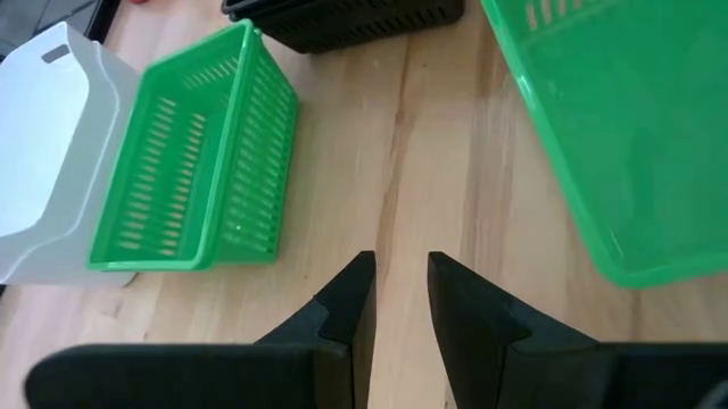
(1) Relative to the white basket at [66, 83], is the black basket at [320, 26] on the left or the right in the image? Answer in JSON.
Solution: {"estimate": "right"}
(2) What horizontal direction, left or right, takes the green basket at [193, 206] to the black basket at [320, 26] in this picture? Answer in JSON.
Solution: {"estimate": "right"}
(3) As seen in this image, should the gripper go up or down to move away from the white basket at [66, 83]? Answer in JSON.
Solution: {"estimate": "down"}
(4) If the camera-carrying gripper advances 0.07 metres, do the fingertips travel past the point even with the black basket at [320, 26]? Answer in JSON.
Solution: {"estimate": false}
